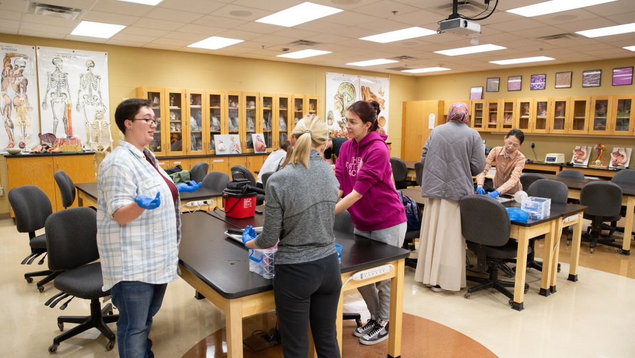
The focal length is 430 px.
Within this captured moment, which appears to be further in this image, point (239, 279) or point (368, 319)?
point (368, 319)

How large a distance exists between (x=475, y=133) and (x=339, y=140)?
147cm

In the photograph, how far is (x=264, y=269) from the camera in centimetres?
206

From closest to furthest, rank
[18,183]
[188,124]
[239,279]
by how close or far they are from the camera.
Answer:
[239,279], [18,183], [188,124]

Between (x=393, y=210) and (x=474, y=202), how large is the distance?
109 centimetres

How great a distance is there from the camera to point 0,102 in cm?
648

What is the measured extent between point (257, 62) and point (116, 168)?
739 cm

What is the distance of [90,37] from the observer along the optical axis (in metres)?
6.58

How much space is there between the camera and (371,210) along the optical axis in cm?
280

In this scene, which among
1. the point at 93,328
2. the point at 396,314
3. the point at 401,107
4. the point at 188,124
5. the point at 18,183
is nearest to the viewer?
the point at 396,314

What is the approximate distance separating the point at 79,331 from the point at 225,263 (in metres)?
1.45

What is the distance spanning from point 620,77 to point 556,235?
6.30 metres

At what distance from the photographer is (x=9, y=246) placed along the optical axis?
517 cm

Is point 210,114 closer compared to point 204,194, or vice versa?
point 204,194

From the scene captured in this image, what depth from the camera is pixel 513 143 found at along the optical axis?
452 cm

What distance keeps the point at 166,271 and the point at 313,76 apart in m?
8.22

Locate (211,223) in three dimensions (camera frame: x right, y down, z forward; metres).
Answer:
(-0.77, 0.32, 3.11)

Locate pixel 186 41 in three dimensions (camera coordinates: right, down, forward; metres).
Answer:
(-2.11, -2.22, 6.94)

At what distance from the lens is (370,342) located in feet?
9.53

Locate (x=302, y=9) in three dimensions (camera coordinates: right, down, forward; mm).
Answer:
(-175, -2015, 5121)

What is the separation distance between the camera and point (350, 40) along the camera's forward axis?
6773 mm

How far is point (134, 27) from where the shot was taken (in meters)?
5.95

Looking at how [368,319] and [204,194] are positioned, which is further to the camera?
[204,194]
